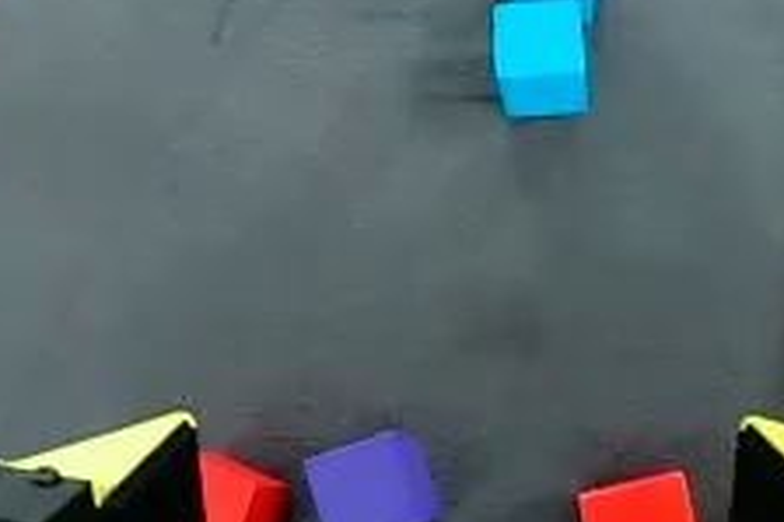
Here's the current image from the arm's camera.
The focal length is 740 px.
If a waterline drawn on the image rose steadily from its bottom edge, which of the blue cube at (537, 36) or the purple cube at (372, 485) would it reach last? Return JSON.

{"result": "the blue cube"}

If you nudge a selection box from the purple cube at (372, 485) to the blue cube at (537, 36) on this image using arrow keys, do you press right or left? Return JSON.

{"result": "right"}

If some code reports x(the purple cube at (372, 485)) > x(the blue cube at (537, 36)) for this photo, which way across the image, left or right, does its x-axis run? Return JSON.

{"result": "left"}

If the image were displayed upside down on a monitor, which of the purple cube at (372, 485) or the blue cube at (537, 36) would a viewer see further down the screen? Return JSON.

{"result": "the blue cube"}

